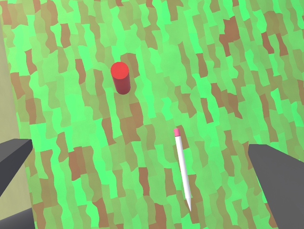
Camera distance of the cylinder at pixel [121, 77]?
about 0.370 meters
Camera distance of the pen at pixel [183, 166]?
about 0.430 meters
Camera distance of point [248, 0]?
about 0.486 meters
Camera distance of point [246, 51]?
about 0.472 meters
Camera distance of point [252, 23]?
about 0.480 meters
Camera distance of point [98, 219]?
about 0.421 meters
